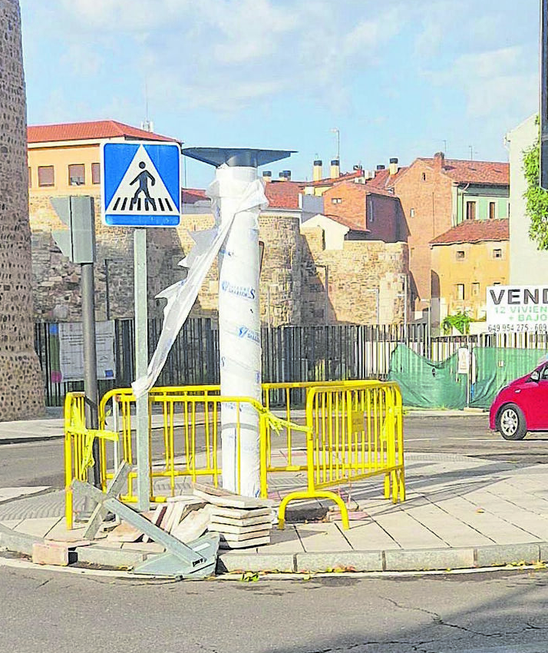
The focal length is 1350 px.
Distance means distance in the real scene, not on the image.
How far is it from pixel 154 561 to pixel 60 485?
23.4ft

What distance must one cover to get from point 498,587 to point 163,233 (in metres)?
49.8

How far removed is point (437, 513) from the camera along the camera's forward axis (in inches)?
480

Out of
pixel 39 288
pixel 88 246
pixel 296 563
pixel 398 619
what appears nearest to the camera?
pixel 398 619

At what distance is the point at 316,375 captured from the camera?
133 ft

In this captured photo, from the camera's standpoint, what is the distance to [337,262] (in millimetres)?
67983

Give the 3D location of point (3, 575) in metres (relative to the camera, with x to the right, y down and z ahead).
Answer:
(-2.02, 1.86, 10.06)

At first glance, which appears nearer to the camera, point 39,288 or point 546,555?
point 546,555

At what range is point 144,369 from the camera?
419 inches

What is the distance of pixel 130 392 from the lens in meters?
11.5

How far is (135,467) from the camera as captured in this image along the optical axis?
1234 cm

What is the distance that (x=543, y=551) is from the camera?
10253 mm

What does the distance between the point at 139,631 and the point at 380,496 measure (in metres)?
6.13

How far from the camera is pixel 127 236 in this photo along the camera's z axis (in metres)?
51.4

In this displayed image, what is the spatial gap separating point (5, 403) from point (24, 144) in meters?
6.60

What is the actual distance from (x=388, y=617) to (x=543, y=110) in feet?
18.7

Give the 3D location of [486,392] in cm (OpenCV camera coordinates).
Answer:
(582, 181, 3704)

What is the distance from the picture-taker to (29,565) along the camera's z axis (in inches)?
415

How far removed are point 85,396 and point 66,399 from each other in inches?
7.5

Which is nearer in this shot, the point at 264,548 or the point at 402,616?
the point at 402,616

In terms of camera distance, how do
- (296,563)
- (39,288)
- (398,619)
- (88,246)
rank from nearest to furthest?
(398,619) < (296,563) < (88,246) < (39,288)

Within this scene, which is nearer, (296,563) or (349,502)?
(296,563)

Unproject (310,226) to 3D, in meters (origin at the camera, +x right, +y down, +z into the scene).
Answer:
(2.13, -5.80, 79.06)
